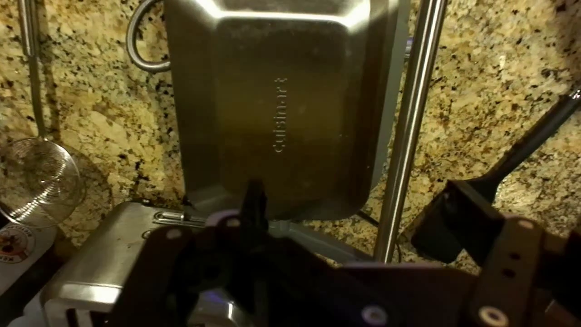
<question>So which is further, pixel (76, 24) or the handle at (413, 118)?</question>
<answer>Pixel (76, 24)</answer>
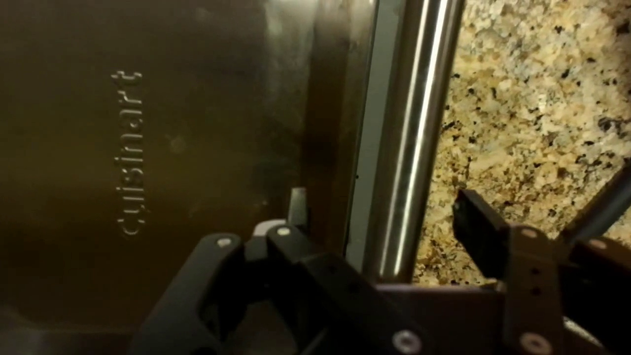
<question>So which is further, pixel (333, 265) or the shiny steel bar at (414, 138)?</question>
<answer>The shiny steel bar at (414, 138)</answer>
